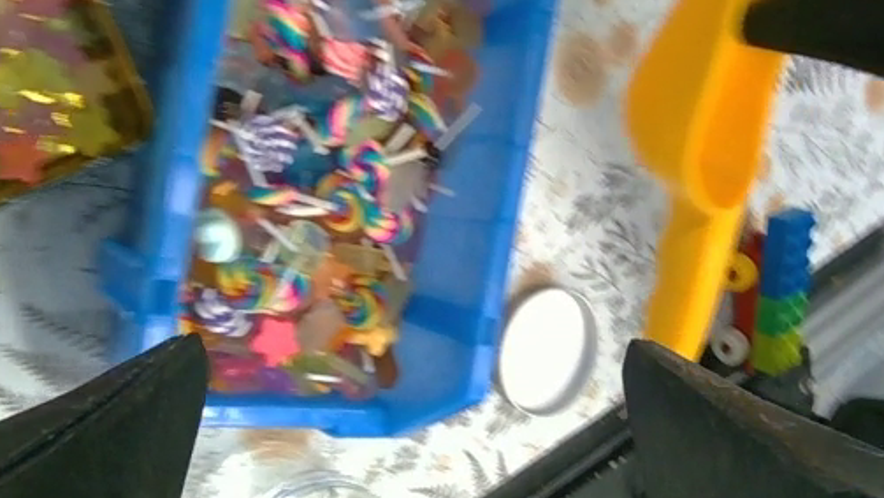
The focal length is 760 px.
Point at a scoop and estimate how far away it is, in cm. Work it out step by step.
Position in the image: (703, 83)
Edges: (642, 60), (774, 99)
Size in the image = √((774 - 642)² + (99 - 60)²) = 138 px
Actual size ≈ 4.7 cm
Depth = focal length × actual size / size in the image = 760 × 4.7 / 138 = 25.9 cm
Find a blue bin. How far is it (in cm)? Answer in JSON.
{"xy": [464, 310], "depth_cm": 33.9}
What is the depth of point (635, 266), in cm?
54.0
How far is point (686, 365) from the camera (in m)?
0.12
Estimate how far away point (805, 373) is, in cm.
65.1
